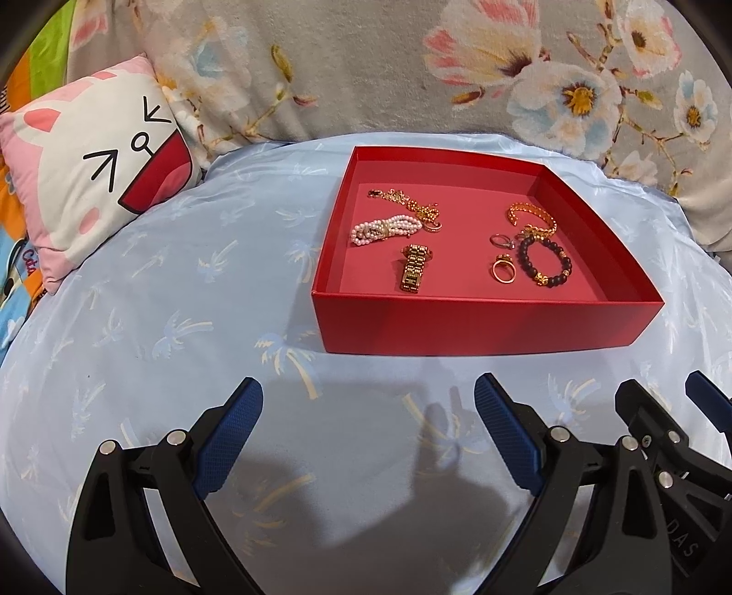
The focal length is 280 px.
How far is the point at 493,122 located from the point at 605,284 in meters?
0.325

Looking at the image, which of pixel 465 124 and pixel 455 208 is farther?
pixel 465 124

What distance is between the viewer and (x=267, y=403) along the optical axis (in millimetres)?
137

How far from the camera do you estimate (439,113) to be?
1.206 ft

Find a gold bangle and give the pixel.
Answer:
[533,214]

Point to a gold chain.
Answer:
(405, 201)

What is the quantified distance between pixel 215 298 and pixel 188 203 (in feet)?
0.701

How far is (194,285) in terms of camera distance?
20.5cm

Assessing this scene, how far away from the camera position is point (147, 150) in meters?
0.299

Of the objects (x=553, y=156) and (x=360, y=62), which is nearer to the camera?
(x=360, y=62)

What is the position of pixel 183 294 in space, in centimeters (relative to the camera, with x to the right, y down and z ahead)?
(-15.0, -0.2, 19.7)

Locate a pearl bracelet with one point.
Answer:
[387,228]

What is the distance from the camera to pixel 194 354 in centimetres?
15.7

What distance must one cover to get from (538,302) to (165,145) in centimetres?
54.3

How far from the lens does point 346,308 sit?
0.130 metres

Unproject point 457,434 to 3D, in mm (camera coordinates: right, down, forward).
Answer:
(46, 68, 124)

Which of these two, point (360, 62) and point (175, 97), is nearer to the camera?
point (360, 62)

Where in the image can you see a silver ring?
(501, 240)

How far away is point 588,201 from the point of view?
11.00 inches

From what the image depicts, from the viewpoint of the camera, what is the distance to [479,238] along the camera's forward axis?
24.0cm

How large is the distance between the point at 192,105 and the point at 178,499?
611mm

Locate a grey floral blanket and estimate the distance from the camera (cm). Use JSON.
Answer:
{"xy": [366, 68], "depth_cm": 31.8}

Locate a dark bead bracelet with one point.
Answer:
(544, 261)
